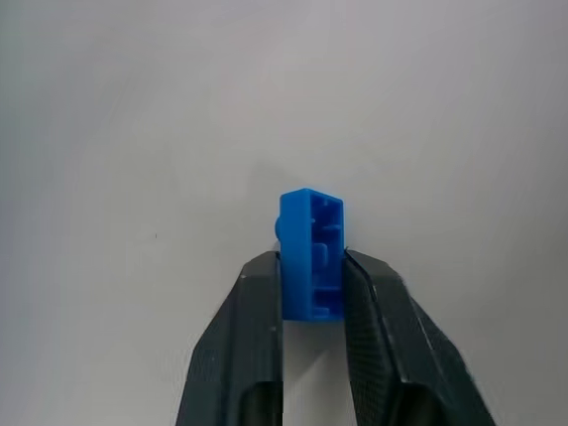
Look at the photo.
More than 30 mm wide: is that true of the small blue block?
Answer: no
